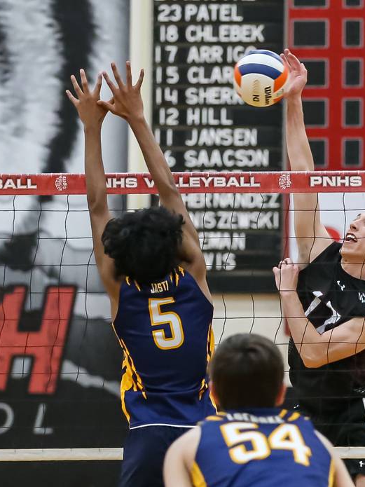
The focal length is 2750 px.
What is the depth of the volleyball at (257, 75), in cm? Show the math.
Edges: (260, 49), (260, 107)
True size ≈ 24.8 cm
Size in pixels = 107 − 49 = 58 px
Distance = focal length × true size ÷ size in pixels = 2750 × 24.8 ÷ 58 = 1175.9 cm
